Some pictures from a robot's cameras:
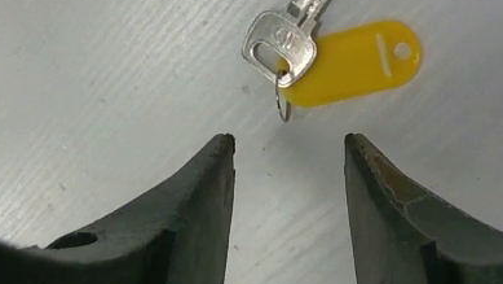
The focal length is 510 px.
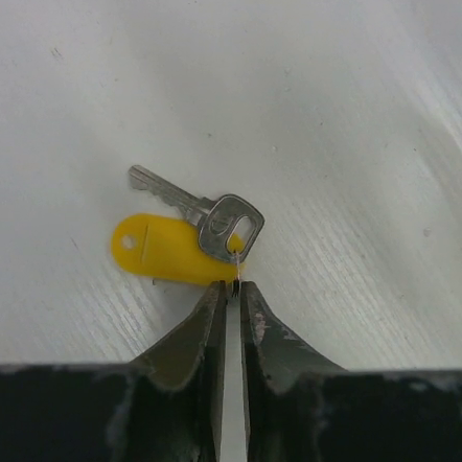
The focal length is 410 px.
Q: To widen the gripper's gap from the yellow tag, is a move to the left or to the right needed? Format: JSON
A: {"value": "right"}
